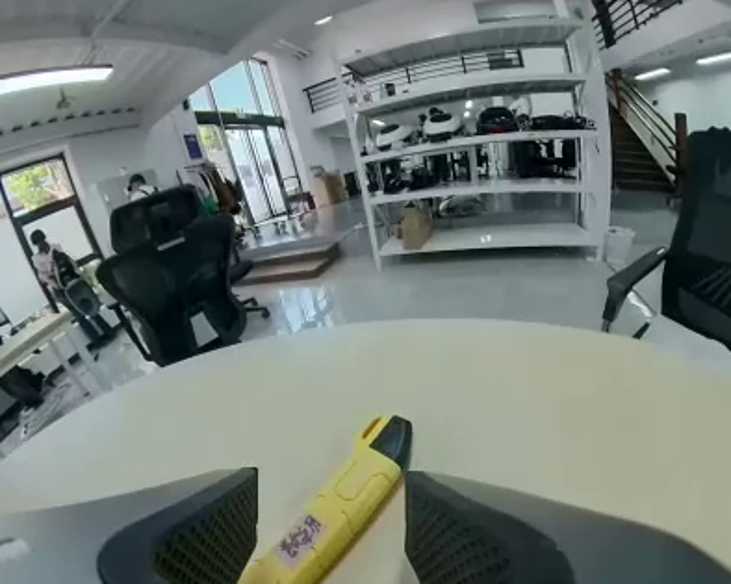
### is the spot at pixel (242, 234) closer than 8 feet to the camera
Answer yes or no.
No

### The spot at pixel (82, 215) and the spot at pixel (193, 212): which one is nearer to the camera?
The spot at pixel (193, 212)

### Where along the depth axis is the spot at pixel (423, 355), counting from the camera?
0.8 feet

